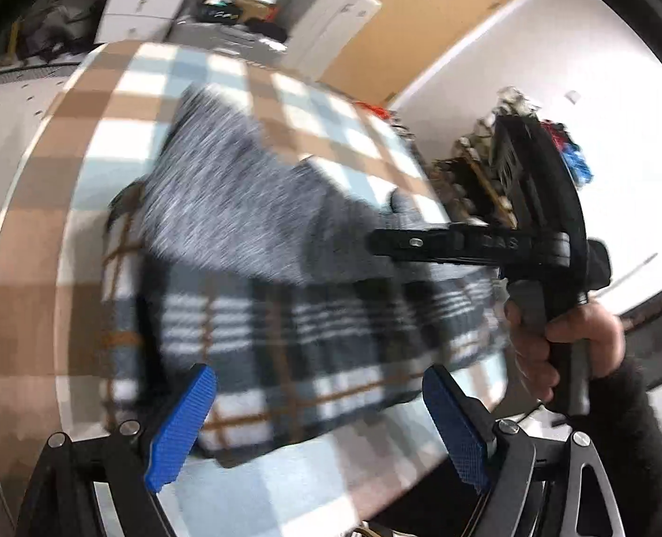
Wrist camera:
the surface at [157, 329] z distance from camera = 10.0 centimeters
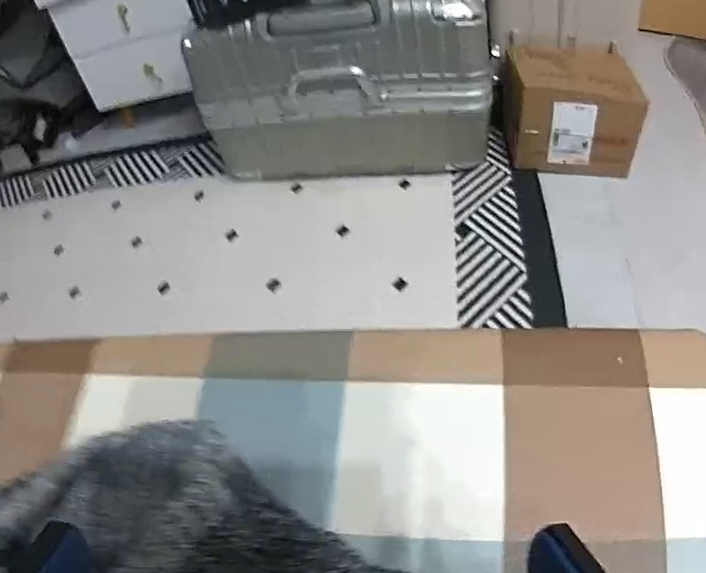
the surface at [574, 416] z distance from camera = 19.2 centimeters
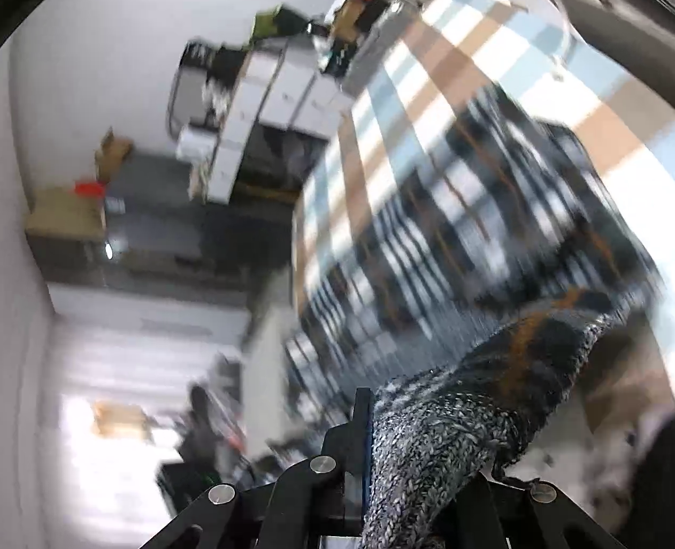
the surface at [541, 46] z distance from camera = 23.1 centimeters
